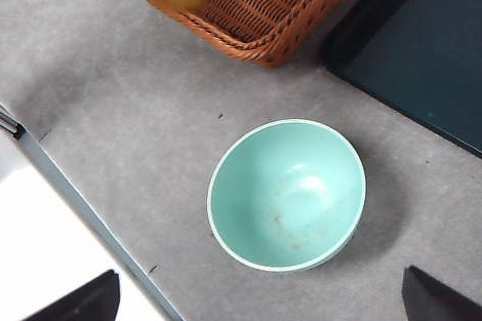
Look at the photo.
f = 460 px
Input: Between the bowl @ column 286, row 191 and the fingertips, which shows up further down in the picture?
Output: the fingertips
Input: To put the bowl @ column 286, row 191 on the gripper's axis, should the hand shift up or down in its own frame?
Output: down
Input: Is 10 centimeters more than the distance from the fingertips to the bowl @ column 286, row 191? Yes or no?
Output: no
